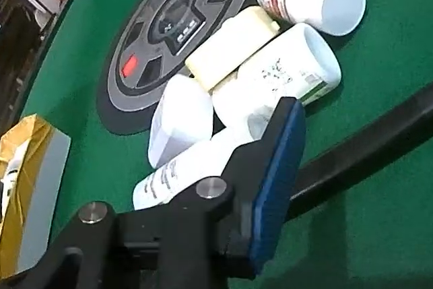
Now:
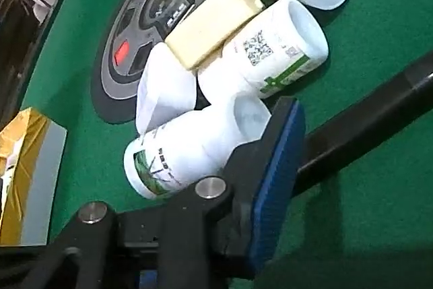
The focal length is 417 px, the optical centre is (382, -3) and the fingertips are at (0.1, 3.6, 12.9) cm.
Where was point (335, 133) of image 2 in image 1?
[345, 153]
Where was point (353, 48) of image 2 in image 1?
[365, 73]
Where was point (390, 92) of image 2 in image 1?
[401, 115]
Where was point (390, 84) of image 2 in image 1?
[401, 108]
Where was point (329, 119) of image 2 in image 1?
[340, 140]
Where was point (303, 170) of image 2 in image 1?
[311, 189]
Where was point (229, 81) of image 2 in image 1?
[243, 103]
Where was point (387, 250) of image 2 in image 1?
[390, 264]
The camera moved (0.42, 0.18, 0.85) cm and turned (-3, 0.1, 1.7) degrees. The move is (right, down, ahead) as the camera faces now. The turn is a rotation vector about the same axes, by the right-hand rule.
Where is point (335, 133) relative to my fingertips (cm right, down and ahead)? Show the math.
Same point in image 1: (345, 153)
Lens distortion: small
With the camera's turn undone = (345, 153) rotated by (3, -0.1, -1.7) degrees = (349, 130)
Parallax in x = 349 - 335 = 14 px
Pixels from centre = 349 - 382 = -33 px
Depth = (focal length * move right - pixels from centre * move ahead) / parallax = (417 * 0.42 - (-33) * 0.85) / 14 = (175.14 - (-28.05)) / 14 = 203.19 / 14 = 14.5 cm
Right of the camera: about -1.7 cm
Down from the camera: about 4.9 cm
Offset = (right, down, depth) - fingertips = (-1.7, 4.9, 14.5) - (0.1, 3.6, 12.9) = (-1.8, 1.3, 1.6) cm
Would closing now pinch that exact spot? maybe
